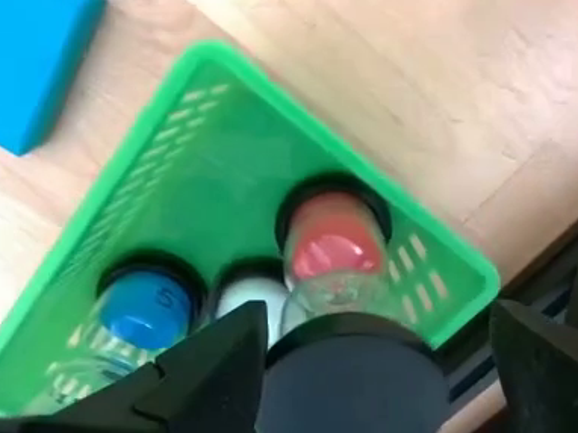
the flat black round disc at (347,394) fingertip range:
1.7 cm
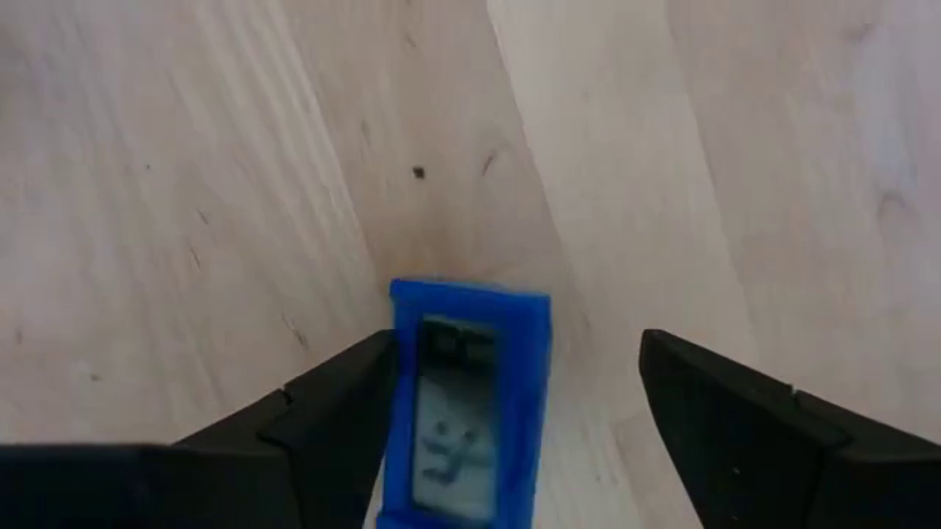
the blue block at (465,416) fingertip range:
2.0 cm
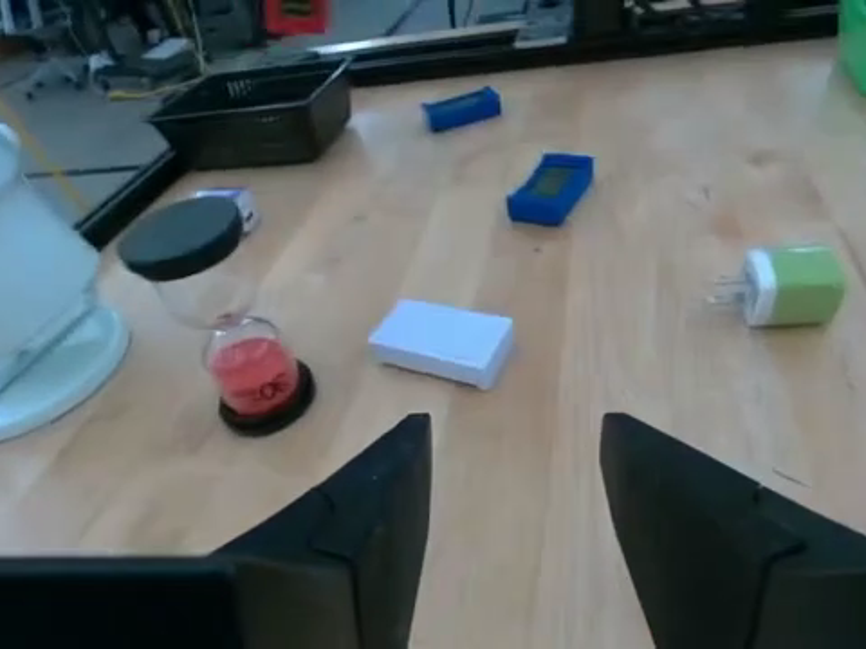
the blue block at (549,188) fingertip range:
27.6 cm
